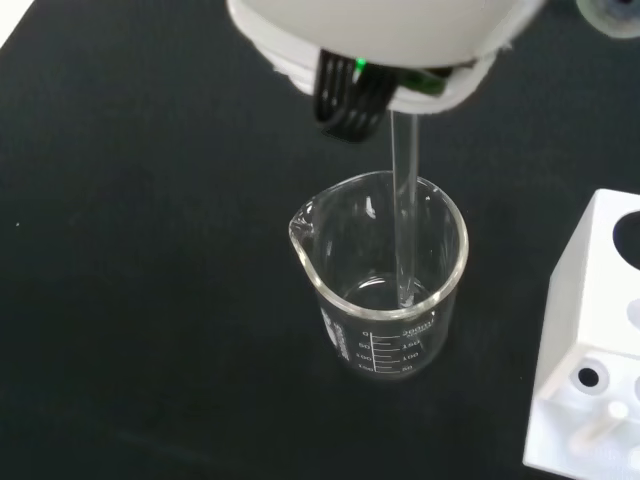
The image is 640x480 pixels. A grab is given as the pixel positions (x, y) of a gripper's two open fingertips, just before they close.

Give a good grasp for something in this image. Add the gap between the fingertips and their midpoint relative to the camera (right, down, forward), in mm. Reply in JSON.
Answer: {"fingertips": [[277, 274], [481, 266]], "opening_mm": 90, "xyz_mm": [24, 13, 272]}

